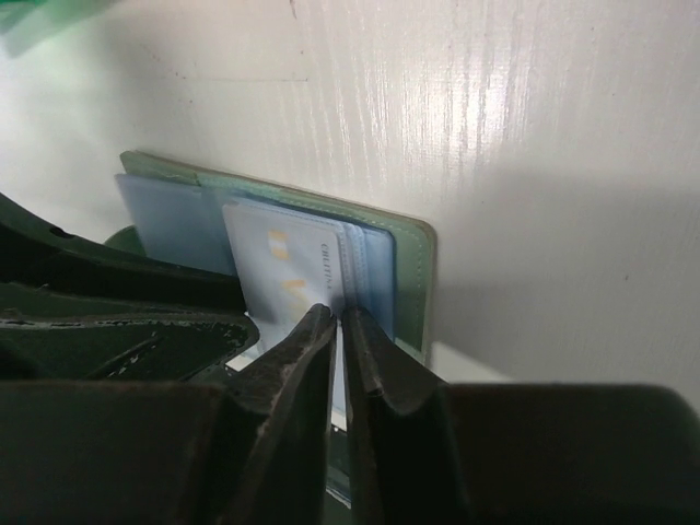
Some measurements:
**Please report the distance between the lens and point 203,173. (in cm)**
17.1 centimetres

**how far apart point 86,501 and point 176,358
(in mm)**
148 millimetres

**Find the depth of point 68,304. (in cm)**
14.4 centimetres

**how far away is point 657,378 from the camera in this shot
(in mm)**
105 millimetres

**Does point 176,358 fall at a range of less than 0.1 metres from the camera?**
no

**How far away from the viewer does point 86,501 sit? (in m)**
0.028 metres

